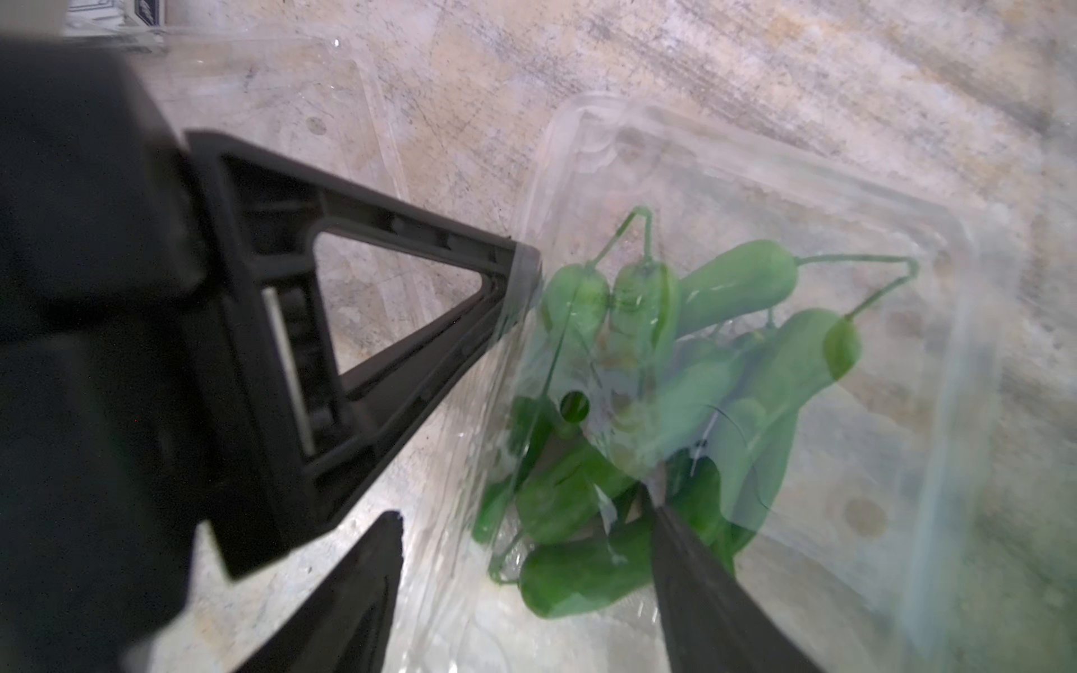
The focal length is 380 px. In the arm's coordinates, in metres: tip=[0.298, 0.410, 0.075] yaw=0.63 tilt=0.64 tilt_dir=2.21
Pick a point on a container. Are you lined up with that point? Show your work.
Container: at (847, 566)
Spot straight below the gripper: (528, 481)
Error right in the image ≈ 0.130 m
Error up in the image ≈ -0.030 m
Image right, in the arm's axes = (cos(yaw), sin(yaw)) = (cos(0.63), sin(0.63)) = (0.808, 0.589)
Image up, in the arm's axes = (-sin(yaw), cos(yaw)) = (-0.589, 0.808)
Move = error right × image right + error up × image up = 0.130 × (0.808, 0.589) + (-0.030) × (-0.589, 0.808) = (0.123, 0.052) m
Goal = tip + move = (0.298, 0.410) + (0.123, 0.052) = (0.421, 0.462) m
Distance to move = √(0.123² + 0.052²) = 0.134 m
Lined up (within 0.02 m)? 0.134 ≥ 0.02, so no
